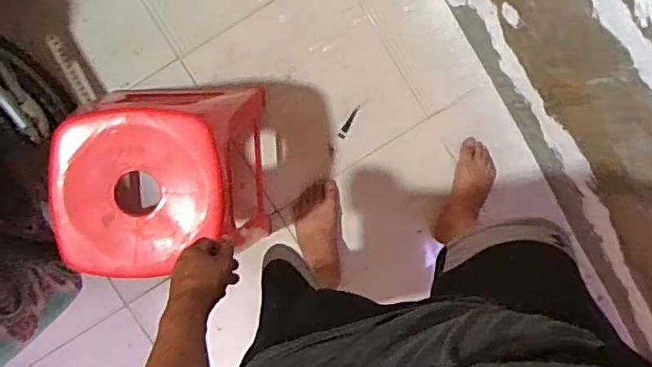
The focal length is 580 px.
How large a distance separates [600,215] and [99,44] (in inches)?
42.87

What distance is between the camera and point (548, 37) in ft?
3.028

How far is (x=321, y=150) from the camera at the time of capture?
1333 mm

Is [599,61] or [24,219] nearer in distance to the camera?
[599,61]

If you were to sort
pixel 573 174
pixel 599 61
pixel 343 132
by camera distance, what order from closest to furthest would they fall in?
pixel 599 61 < pixel 573 174 < pixel 343 132

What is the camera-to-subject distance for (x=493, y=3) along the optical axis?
104.6cm

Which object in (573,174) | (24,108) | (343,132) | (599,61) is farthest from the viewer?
(343,132)

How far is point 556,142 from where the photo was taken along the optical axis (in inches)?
45.65

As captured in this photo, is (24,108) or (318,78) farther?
(318,78)

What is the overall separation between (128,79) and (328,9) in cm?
46.3

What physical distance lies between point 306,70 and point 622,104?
0.667 m

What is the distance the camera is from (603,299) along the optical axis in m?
1.404

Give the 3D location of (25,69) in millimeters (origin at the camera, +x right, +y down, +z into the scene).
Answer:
(-587, -223, 1108)

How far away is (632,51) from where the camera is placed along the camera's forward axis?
730 millimetres

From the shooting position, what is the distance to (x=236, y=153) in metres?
1.167

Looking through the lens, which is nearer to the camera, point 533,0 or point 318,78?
point 533,0

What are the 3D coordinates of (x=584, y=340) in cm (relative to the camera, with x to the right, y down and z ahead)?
(17.2, 10.4, 39.1)

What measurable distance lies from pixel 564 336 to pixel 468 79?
96.6 cm

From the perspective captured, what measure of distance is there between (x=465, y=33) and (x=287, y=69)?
402mm

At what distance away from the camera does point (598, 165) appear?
3.384 ft

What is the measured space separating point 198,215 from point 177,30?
58.0cm

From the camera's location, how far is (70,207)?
81.2 cm

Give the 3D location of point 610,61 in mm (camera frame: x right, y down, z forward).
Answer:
(396, -170, 797)
